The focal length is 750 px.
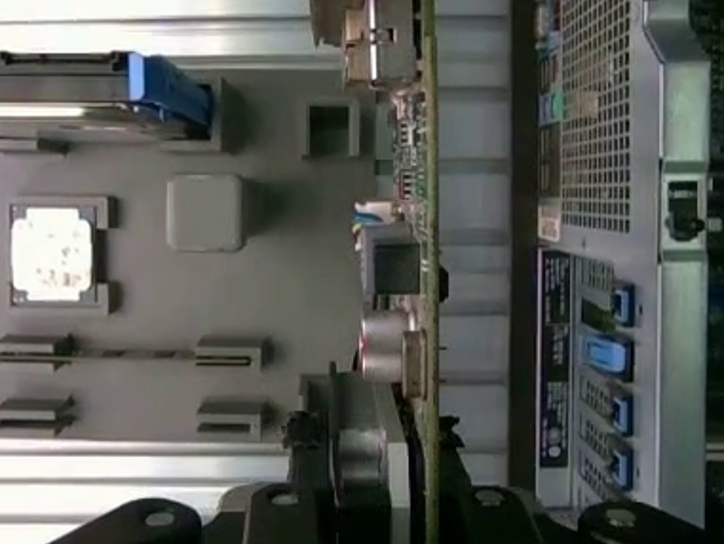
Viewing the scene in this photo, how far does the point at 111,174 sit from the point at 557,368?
0.878ft

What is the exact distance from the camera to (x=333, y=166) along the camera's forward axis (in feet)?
1.357

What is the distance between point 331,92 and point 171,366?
17.6cm

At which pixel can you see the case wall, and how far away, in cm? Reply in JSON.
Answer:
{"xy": [591, 97], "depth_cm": 31.7}

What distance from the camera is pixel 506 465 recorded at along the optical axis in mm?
434

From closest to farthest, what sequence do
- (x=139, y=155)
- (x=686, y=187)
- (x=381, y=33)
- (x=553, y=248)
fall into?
1. (x=381, y=33)
2. (x=686, y=187)
3. (x=553, y=248)
4. (x=139, y=155)

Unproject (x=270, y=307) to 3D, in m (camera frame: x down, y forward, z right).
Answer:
(0.019, 0.420, -0.051)

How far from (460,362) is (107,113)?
0.809 ft

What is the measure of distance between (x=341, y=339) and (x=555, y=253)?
0.415 ft

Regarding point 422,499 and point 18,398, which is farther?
point 18,398

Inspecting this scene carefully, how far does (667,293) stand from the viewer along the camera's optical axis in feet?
0.840

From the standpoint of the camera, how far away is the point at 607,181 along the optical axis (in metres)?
0.306

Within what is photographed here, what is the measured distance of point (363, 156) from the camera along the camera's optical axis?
1.356 feet

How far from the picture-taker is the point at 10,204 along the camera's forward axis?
15.71 inches

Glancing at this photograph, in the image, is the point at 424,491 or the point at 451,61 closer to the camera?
the point at 424,491

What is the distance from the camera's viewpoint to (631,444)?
0.933 feet

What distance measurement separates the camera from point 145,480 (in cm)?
43.7

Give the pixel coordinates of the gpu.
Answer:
[420, 233]

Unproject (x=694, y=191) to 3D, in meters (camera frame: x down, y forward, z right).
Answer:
(-0.027, 0.253, 0.111)
